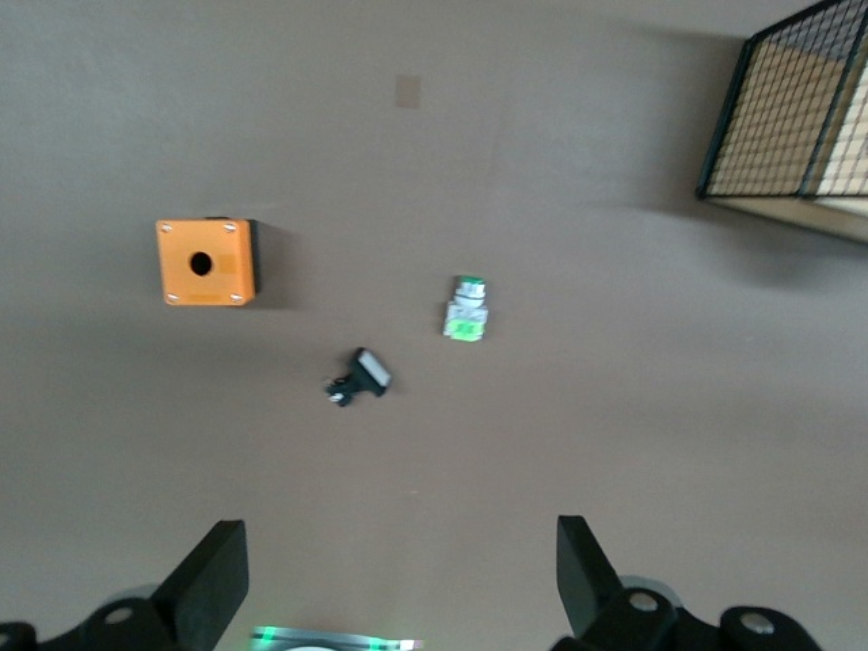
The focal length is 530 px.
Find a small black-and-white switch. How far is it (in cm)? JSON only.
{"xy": [361, 379], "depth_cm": 54.0}
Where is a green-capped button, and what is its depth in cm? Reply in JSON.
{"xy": [467, 308], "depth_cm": 53.5}
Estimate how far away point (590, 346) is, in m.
0.578
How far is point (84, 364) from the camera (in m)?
0.552
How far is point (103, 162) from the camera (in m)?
0.503
